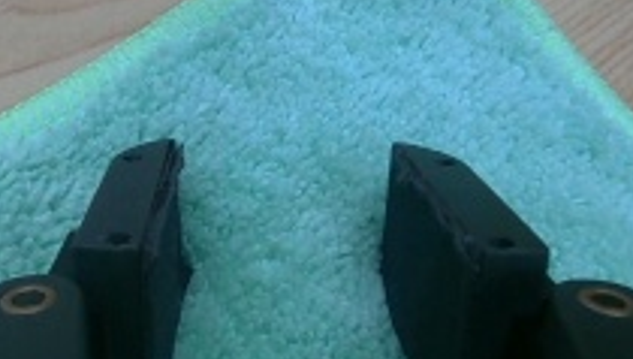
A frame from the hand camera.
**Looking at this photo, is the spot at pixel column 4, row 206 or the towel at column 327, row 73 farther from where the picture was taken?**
towel at column 327, row 73

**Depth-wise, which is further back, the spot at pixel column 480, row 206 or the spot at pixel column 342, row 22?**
spot at pixel column 342, row 22

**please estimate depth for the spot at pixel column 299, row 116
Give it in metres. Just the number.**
0.108

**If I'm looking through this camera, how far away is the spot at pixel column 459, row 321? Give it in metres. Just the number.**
0.076

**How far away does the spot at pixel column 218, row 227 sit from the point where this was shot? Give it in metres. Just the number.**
0.098

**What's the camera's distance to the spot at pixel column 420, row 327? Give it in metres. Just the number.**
0.087

